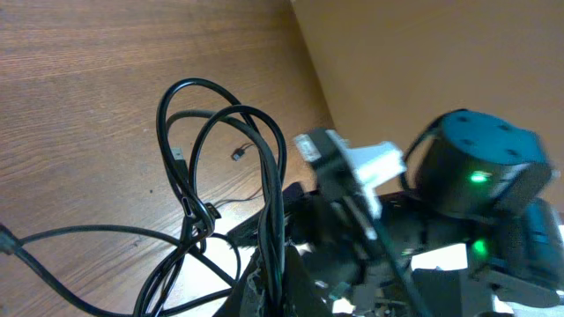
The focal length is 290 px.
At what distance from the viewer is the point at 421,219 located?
0.22m

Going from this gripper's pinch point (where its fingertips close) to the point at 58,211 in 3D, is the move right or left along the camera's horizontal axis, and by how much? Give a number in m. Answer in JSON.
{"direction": "left", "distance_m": 0.272}

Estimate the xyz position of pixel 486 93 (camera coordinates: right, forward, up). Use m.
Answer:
(0.517, 0.720, 0.166)

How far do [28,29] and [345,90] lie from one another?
0.78 m

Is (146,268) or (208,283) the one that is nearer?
(146,268)

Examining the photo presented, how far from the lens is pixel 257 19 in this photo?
0.75m

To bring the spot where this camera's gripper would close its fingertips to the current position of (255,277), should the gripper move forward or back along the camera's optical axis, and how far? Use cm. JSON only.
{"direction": "back", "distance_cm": 2.5}

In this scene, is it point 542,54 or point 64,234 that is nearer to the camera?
point 64,234

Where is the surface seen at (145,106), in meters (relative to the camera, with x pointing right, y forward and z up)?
(-0.221, 0.460, 0.085)

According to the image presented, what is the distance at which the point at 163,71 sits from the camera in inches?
19.53

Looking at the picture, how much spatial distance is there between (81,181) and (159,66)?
231 millimetres

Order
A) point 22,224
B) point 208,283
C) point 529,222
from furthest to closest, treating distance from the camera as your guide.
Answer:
1. point 208,283
2. point 22,224
3. point 529,222

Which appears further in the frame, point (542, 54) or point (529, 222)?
point (542, 54)

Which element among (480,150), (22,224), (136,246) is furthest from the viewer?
(136,246)

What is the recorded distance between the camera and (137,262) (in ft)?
1.33

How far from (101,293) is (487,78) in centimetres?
90.1

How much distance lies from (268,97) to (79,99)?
42.1 cm

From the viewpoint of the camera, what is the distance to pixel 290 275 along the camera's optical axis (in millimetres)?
72

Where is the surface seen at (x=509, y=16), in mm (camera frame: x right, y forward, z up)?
(515, 642, 324)

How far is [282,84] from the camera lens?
786mm

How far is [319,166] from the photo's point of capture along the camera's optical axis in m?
0.18

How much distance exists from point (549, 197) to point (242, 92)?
81.7 centimetres

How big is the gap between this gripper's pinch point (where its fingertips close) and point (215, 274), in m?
0.46

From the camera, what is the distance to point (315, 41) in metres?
0.91

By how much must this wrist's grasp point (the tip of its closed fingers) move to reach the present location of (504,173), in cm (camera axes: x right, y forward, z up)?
(13.8, 8.0, 2.5)

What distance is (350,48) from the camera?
0.86 meters

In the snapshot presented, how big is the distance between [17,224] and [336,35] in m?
0.85
